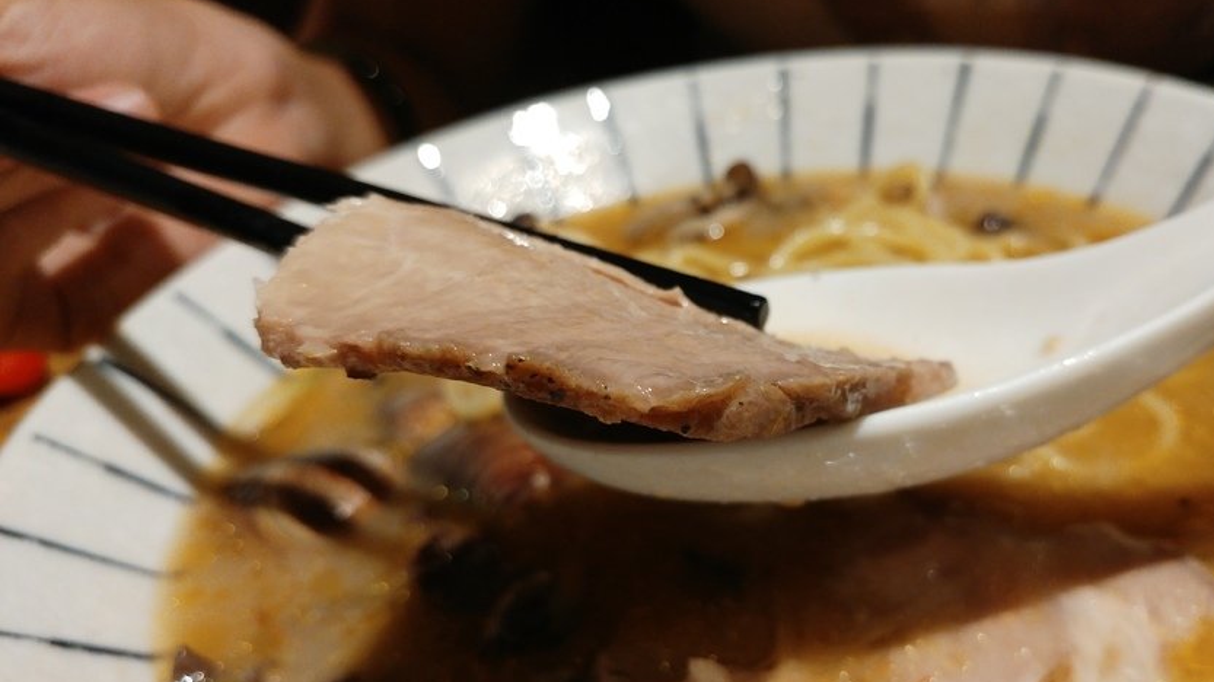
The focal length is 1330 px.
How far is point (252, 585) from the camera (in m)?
0.187
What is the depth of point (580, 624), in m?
0.177
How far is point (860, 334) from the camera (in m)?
0.192
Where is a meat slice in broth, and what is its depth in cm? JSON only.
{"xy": [550, 328], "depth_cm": 14.2}
